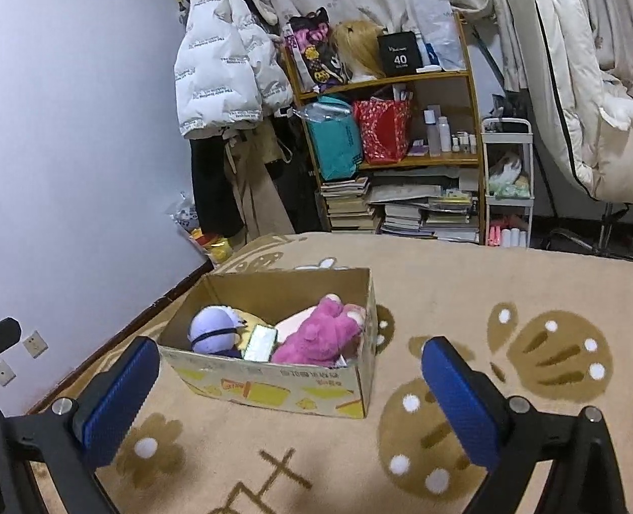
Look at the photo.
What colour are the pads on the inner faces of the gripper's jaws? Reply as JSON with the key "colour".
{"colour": "blue"}
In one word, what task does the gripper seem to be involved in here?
Tidying
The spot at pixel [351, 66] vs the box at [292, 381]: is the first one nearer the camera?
no
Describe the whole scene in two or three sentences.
An open cardboard box holding soft toys sits on a tan surface patterned with brown shapes and white dots, with the two jaws of a gripper in the foreground. Behind it, a shelf is packed with bags, bottles and stacks of books or papers. Coats and other clothes hang on either side of the shelf, and a plain pale wall is on the left.
